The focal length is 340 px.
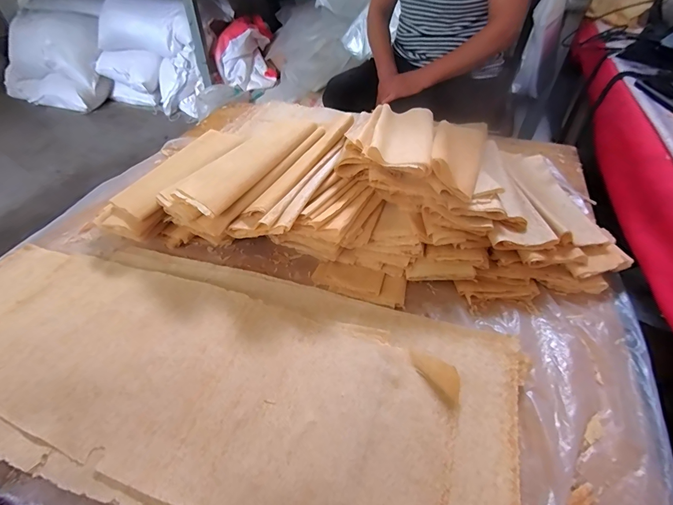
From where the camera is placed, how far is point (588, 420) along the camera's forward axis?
1.337 feet

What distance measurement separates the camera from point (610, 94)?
0.846 meters

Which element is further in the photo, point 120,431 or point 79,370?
point 79,370

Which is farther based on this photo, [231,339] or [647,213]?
[647,213]

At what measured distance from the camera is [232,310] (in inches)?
20.19

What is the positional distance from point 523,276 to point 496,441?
257mm

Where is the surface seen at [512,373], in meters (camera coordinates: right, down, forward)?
(0.224, 0.154, 0.435)

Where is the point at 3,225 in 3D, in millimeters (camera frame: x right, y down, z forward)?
(-1422, -116, 1464)

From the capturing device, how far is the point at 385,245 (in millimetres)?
559

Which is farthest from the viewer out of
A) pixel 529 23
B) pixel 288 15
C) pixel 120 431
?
pixel 288 15

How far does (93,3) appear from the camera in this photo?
6.333 feet

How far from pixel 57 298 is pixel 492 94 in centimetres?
145.0

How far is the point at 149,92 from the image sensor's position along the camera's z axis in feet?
6.893

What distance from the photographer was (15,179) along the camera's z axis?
1.687 m

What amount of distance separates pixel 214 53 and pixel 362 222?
6.187ft

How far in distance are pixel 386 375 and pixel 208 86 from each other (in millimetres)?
2015

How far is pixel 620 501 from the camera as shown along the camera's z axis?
35.7cm

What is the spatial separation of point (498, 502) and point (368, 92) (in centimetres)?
107.9

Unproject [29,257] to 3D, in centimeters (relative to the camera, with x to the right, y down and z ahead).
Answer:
(-54.3, 0.8, 60.6)

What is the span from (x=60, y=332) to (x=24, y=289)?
0.139 metres

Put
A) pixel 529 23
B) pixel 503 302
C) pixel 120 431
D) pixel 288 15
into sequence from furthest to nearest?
pixel 288 15, pixel 529 23, pixel 503 302, pixel 120 431

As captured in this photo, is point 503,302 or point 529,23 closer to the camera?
point 503,302

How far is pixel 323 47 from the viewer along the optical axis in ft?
5.629
